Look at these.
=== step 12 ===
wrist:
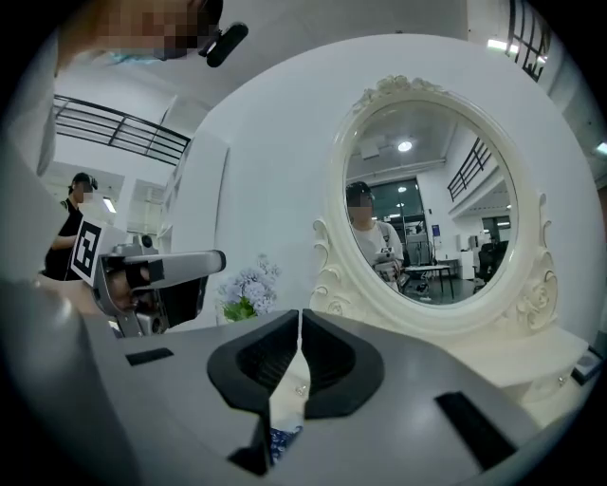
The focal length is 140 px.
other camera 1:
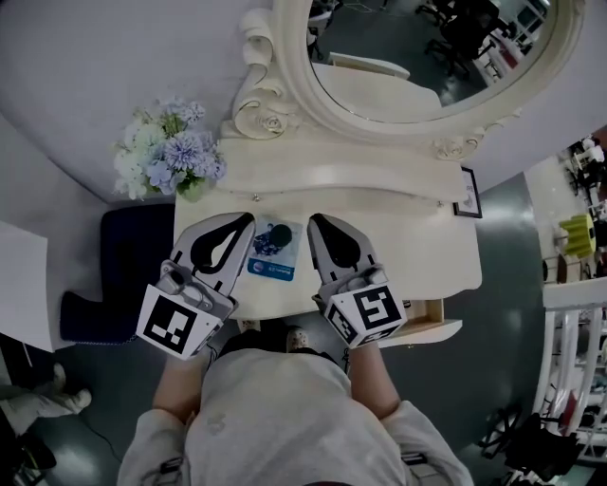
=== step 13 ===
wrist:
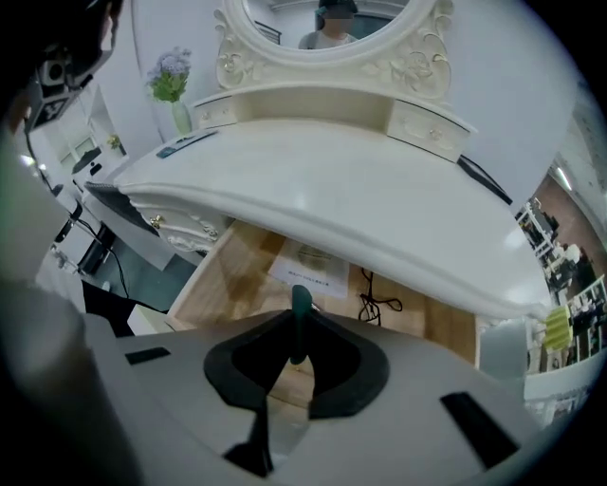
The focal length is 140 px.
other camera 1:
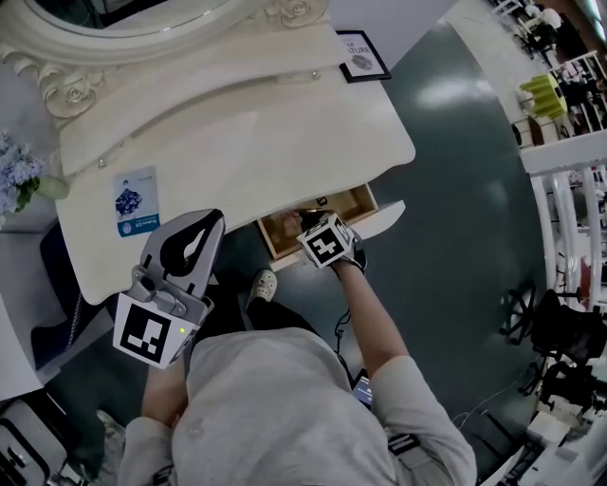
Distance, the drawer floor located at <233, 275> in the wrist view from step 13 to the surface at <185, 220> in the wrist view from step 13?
142 mm
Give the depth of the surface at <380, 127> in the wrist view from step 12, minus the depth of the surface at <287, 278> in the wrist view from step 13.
136 mm
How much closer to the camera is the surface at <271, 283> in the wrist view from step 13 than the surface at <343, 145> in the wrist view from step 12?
163 mm
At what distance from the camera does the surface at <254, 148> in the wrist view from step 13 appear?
164 mm
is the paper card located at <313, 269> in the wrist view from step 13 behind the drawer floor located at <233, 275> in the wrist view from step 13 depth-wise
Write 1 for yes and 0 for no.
1
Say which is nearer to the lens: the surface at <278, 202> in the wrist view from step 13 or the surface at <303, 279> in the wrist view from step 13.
the surface at <278, 202> in the wrist view from step 13
